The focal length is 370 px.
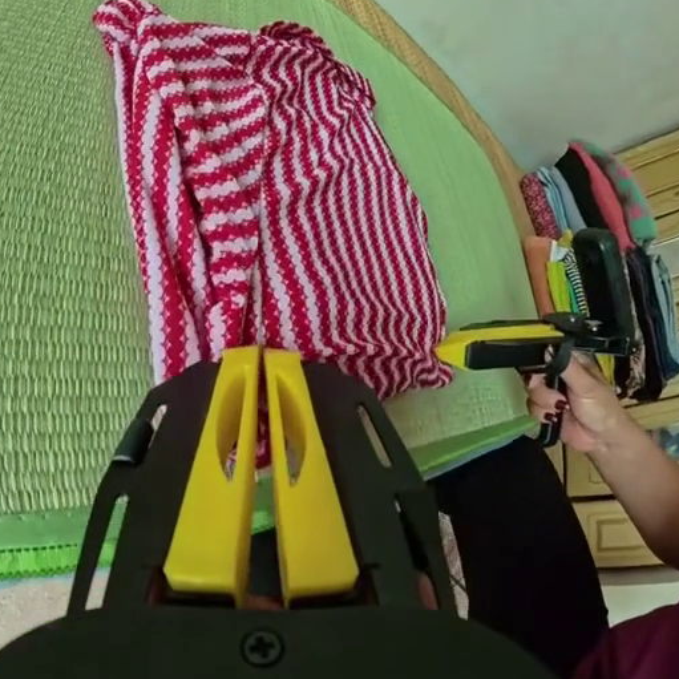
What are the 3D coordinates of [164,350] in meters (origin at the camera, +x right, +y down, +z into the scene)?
(-0.106, 0.006, 0.214)

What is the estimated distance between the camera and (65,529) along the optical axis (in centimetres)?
15.0

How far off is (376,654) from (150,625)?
0.035m

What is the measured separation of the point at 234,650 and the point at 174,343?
199 mm

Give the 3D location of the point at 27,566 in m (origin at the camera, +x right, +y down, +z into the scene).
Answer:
(-0.159, 0.120, 0.128)

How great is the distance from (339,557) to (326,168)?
0.373 meters

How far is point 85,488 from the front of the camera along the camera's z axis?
0.546ft

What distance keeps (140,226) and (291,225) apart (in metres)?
0.131

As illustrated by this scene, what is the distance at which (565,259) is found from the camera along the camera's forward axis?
111.7cm

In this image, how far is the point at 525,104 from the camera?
1.455 meters

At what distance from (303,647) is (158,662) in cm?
2.2

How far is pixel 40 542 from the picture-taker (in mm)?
138

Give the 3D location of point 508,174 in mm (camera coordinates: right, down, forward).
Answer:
(744, -699, 1492)

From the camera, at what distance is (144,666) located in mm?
36

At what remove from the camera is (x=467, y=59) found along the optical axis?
124.0 cm

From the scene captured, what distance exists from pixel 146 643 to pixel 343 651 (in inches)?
1.18

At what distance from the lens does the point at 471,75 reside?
4.315 ft

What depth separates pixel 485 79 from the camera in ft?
4.369
